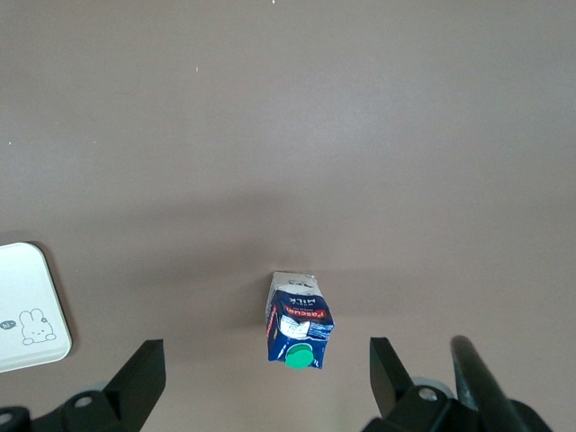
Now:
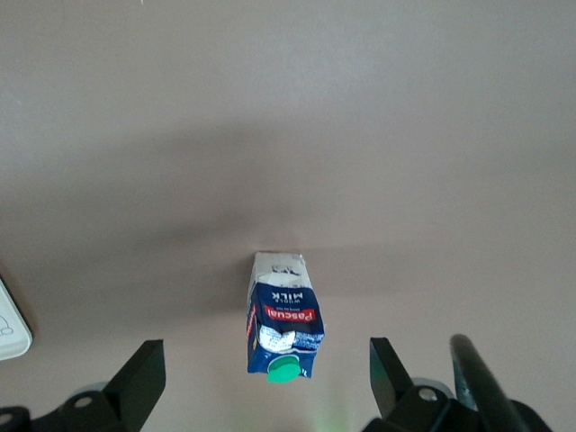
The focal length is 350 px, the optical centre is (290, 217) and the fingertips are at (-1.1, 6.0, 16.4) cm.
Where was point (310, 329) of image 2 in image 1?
[321, 321]
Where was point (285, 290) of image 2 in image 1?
[300, 296]
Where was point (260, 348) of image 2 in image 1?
[280, 335]
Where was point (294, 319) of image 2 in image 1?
[308, 316]
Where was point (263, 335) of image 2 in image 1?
[283, 323]
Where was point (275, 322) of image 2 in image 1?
[293, 316]
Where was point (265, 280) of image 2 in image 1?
[283, 289]
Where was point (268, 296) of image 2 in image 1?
[286, 299]
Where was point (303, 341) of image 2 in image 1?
[316, 330]
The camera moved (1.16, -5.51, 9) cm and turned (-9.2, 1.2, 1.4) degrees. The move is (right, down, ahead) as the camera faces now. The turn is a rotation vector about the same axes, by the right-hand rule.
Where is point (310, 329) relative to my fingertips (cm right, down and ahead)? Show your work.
In image 1: (321, 321)
Lens distortion: small
Corrected for the turn = (321, 321) rotated by (9.2, -1.2, -1.4) degrees = (314, 261)
Parallax in y = 261 - 329 = -68 px
Pixels from centre = 261 - 217 = 44 px
Depth = (focal length * move down - pixels from centre * move ahead) / parallax = (350 * (-5.51) - 44 * 9) / (-68) = (-1928.5 - 396) / (-68) = -2324.5 / (-68) = 34.2 cm
Right of the camera = (x - centre x) * depth / focal length = (310 - 290) * 34.2 / 350 = 2.0 cm
Down from the camera = (y - centre y) * depth / focal length = (329 - 217) * 34.2 / 350 = 10.9 cm
From the fingertips = (right, down, depth) - fingertips = (2.0, 10.9, 34.2) - (-1.1, 6.0, 16.4) = (3.1, 4.9, 17.8) cm
Is that point where the fingertips would close? no
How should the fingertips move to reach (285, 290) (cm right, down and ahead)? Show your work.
In image 1: (300, 296)
Lens distortion: small
Corrected for the turn = (300, 296) rotated by (9.2, -1.2, -1.4) degrees = (294, 238)
Parallax in y = 238 - 290 = -52 px
Pixels from centre = 238 - 217 = 21 px
Depth = (focal length * move down - pixels from centre * move ahead) / parallax = (350 * (-5.51) - 21 * 9) / (-52) = (-1928.5 - 189) / (-52) = -2117.5 / (-52) = 40.7 cm
Right of the camera = (x - centre x) * depth / focal length = (285 - 290) * 40.7 / 350 = -0.6 cm
Down from the camera = (y - centre y) * depth / focal length = (290 - 217) * 40.7 / 350 = 8.5 cm
From the fingertips = (right, down, depth) - fingertips = (-0.6, 8.5, 40.7) - (-1.1, 6.0, 16.4) = (0.5, 2.5, 24.3) cm
Is that point where the fingertips would close? no
